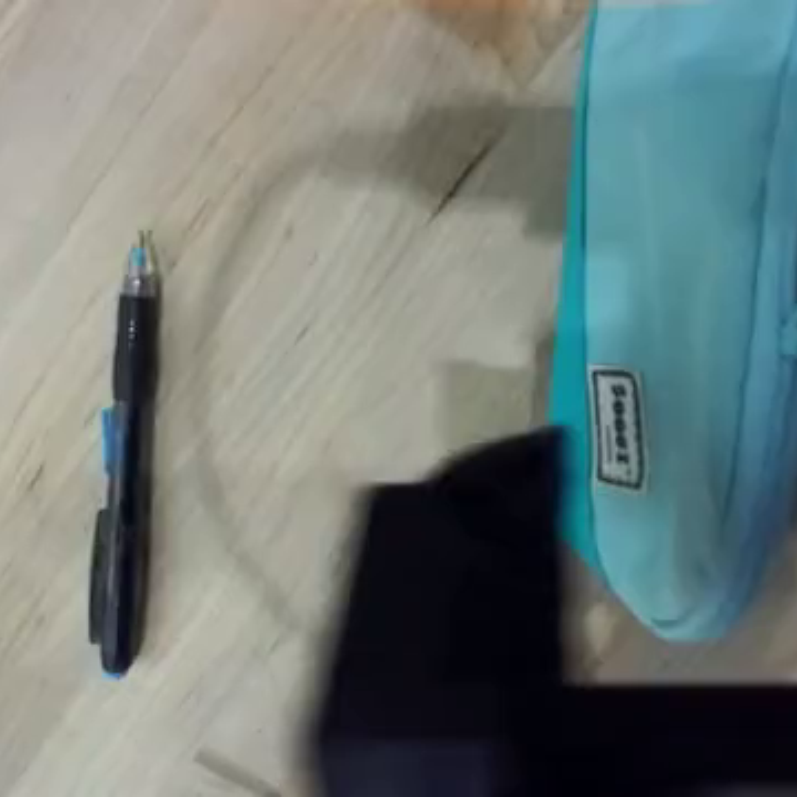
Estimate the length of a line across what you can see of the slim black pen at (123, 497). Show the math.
Real size: about 14.7 cm
Opposite edges: (112, 676), (141, 234)
Size in pixels = sqrt((141 - 112)^2 + (676 - 234)^2) = 443 px
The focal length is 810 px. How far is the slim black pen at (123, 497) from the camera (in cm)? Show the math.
Distance from the camera = focal length * real size / size in pixels = 810 * 14.7 / 443 = 26.9 cm
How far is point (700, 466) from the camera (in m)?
0.185
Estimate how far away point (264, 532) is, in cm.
27.3
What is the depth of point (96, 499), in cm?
27.3
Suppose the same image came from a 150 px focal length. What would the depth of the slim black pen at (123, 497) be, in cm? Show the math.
Distance from the camera = focal length * real size / size in pixels = 150 * 14.7 / 443 = 5.0 cm
